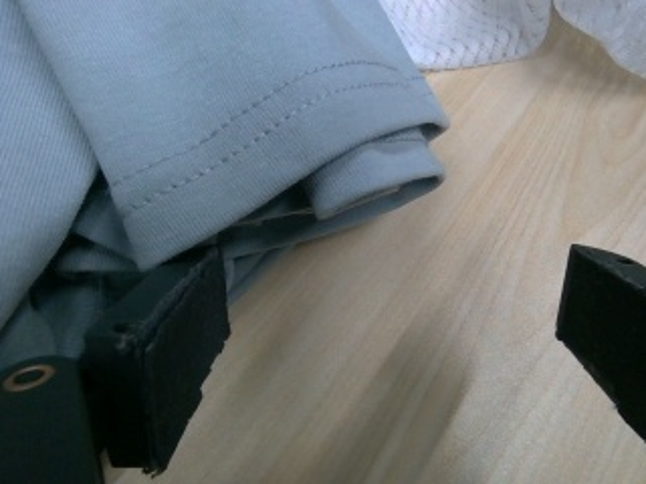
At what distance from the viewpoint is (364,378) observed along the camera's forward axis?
0.12 meters

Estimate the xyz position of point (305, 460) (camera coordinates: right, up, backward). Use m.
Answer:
(-0.004, -0.056, -0.113)

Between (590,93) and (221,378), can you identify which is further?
(590,93)

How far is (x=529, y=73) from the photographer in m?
0.17

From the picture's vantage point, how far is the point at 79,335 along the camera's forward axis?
102mm

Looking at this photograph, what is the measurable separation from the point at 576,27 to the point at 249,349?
18.6 centimetres

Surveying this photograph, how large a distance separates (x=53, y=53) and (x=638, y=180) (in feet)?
0.60

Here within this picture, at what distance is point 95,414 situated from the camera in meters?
0.07

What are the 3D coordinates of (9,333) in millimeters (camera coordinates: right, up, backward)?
(-63, -18, -92)

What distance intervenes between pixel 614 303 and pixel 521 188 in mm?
79

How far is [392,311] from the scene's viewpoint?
12.9 centimetres

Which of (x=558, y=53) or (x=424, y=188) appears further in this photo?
(x=558, y=53)

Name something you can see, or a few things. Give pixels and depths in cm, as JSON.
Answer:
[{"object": "cloth", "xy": [79, 130], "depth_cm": 9.8}]

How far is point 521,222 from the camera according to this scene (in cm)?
14.3

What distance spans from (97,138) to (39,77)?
0.02m

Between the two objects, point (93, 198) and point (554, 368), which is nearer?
point (93, 198)

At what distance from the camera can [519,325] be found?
0.424 ft

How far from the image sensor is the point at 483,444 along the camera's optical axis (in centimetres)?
11.6
